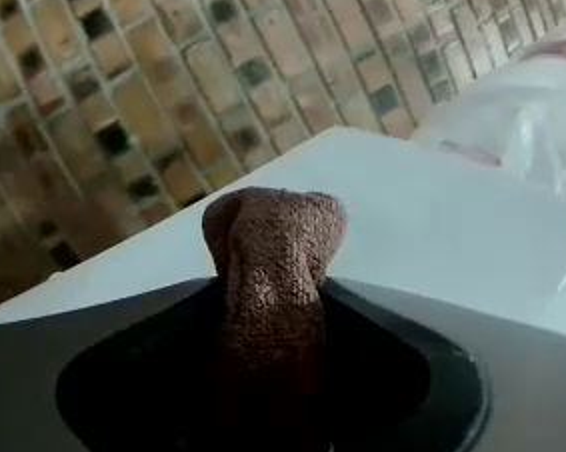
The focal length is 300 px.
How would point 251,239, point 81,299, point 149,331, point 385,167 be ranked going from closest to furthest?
point 149,331, point 251,239, point 385,167, point 81,299

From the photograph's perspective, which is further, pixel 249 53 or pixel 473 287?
pixel 249 53

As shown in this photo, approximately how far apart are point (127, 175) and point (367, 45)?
43.8cm

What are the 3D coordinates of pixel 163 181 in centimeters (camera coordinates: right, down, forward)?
(-18.3, -6.2, 44.0)

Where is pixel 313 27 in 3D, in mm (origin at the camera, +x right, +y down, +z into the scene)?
(49, -300, 392)

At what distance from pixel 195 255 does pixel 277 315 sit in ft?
0.494

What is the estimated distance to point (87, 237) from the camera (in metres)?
0.450

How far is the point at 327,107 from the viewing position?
448 mm

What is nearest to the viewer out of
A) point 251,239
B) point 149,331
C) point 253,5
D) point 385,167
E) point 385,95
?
point 149,331

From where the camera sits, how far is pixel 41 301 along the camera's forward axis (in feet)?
0.907

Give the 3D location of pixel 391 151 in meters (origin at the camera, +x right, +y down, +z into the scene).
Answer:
(0.081, -0.052, 0.212)

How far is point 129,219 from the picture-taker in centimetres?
45.3

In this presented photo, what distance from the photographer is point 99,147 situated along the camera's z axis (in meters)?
0.398

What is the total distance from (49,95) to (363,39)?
508 mm

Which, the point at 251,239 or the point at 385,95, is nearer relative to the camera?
the point at 251,239

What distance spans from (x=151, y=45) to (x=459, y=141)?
0.409 metres

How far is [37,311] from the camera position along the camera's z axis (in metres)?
0.259

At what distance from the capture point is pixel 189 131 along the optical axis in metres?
0.418

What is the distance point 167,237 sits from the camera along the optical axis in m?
0.277

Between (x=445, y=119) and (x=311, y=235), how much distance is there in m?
0.250

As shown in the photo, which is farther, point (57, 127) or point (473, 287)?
point (57, 127)

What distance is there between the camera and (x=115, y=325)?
75mm

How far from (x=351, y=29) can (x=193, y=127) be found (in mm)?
299
